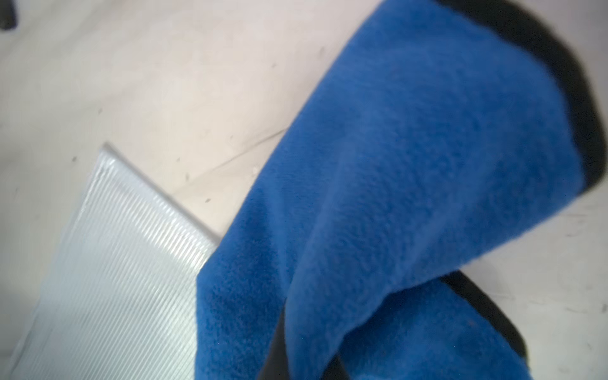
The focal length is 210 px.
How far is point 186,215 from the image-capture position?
126 mm

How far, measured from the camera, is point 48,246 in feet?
0.488

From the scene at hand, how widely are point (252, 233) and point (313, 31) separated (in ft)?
0.325

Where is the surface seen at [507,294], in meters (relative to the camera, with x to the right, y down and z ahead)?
(0.097, 0.047, 0.100)

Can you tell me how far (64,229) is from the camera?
0.145 m

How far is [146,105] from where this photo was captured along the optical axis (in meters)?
0.124

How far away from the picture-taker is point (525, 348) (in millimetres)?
97

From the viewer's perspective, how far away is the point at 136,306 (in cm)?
14.0

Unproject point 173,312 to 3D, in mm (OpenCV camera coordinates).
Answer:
(-81, 73, 134)

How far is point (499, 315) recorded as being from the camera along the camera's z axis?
9.8cm

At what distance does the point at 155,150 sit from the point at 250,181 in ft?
0.201

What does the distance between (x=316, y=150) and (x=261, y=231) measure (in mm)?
48

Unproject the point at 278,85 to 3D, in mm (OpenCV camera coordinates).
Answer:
(-12, -49, 109)

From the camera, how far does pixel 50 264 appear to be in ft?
0.493

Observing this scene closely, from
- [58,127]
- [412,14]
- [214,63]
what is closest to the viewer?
[412,14]

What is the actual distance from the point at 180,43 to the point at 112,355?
0.643 ft

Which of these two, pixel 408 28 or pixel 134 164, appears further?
pixel 134 164

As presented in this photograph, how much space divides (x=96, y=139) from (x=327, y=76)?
0.146 metres

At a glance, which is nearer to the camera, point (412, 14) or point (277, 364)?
point (277, 364)

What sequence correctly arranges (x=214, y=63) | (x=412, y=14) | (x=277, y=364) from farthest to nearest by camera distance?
(x=214, y=63) > (x=412, y=14) > (x=277, y=364)

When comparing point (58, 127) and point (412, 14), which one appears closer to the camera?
point (412, 14)

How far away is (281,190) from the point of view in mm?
106

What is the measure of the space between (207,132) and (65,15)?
0.376 ft
